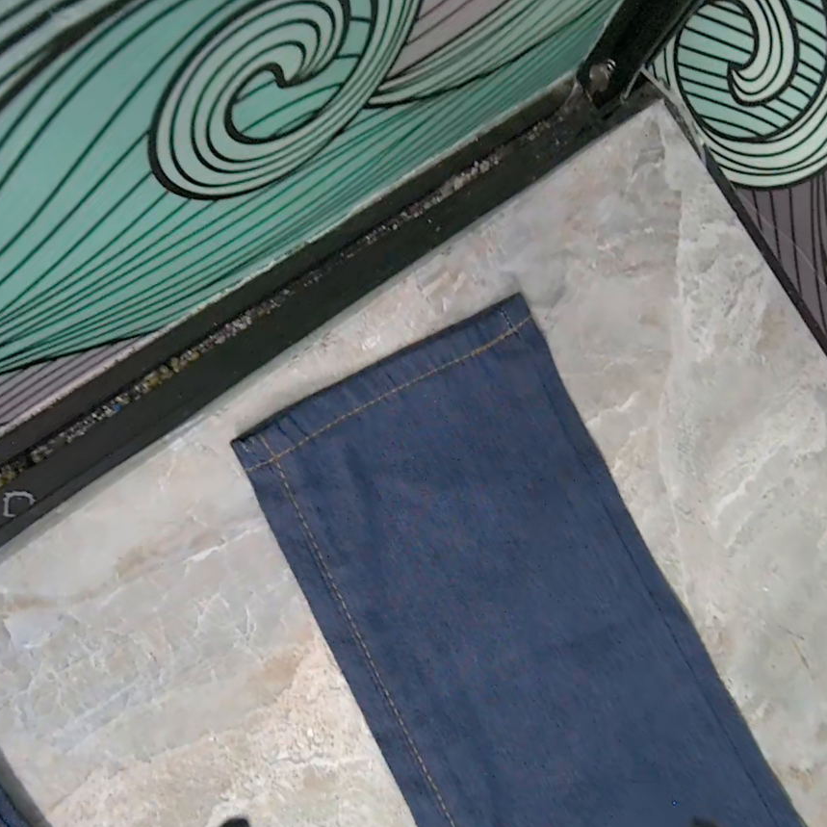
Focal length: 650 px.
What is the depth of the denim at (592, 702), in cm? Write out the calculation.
Physical size ≈ 17.4 cm
Opposite edges: (404, 794), (704, 648)
Size in pixels = sqrt((704 - 404)^2 + (794 - 648)^2) = 334 px
Depth = focal length * physical size / size in pixels = 650 * 17.4 / 334 = 33.9 cm
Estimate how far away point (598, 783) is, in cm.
32.4
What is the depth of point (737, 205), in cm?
42.8
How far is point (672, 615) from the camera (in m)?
0.351
